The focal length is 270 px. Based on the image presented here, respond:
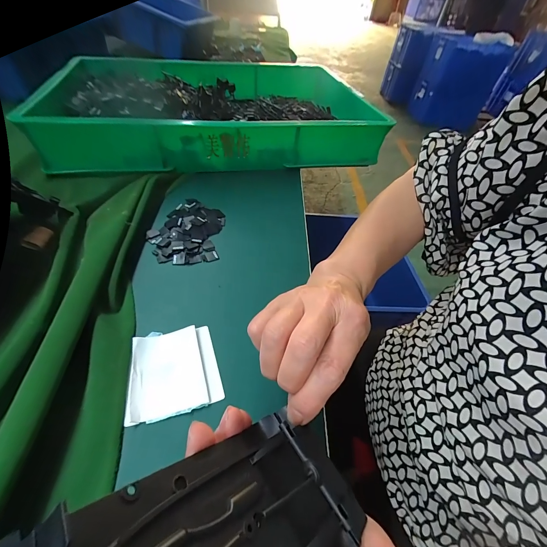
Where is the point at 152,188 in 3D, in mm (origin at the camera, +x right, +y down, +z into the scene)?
(-165, -116, 368)

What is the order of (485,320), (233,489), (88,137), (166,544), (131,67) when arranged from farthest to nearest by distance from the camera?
1. (131,67)
2. (88,137)
3. (485,320)
4. (233,489)
5. (166,544)

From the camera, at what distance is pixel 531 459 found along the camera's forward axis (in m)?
0.173

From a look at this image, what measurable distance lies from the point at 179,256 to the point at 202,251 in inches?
1.05

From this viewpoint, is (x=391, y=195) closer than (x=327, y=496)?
No

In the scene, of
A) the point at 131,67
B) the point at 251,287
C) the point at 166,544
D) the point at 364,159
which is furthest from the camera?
the point at 131,67

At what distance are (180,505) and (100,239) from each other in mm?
268

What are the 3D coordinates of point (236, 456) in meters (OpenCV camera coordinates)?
(-0.018, 0.087, 0.131)

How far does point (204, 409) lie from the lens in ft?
0.702

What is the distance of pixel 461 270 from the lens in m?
0.244

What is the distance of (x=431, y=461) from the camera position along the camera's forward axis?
0.251 metres

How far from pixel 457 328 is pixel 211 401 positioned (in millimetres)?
209

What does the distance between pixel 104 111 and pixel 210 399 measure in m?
0.481

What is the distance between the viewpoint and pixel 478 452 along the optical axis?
203 millimetres

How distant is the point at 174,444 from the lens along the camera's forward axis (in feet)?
0.660

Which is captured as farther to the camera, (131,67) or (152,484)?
(131,67)

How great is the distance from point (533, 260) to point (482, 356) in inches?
2.93

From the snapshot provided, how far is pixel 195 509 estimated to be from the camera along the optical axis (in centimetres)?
10.4

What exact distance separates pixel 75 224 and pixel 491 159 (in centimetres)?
42.0

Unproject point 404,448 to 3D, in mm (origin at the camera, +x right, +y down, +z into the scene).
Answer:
(139, 185, 294)

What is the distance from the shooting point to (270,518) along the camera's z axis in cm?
11.8

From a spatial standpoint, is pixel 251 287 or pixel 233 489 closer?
pixel 233 489

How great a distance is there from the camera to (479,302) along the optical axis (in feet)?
0.698
